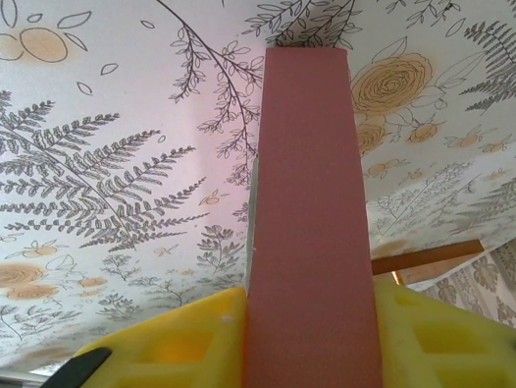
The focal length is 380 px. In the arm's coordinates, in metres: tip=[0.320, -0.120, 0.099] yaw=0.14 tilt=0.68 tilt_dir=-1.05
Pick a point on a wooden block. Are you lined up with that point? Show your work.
Wooden block: at (312, 334)
Spot straight below the gripper: (235, 55)
Gap right in the picture ≈ -0.002 m
Gap up in the picture ≈ 0.016 m (measured in the arm's xy plane; from this camera angle, the point appears below the landing spot)
Picture right, in the arm's axes = (cos(yaw), sin(yaw)) = (cos(0.14), sin(0.14)) = (0.990, 0.140)
Picture up, in the arm's axes = (-sin(yaw), cos(yaw)) = (-0.140, 0.990)
Move = gap right × picture right + gap up × picture up = -0.002 × (0.990, 0.140) + 0.016 × (-0.140, 0.990) = (-0.004, 0.016) m
Target = tip + move = (0.320, -0.120) + (-0.004, 0.016) = (0.316, -0.104) m
Distance to move = √((-0.004)² + 0.016²) = 0.016 m
Lined up (within 0.02 m)? 0.016 < 0.02, so yes
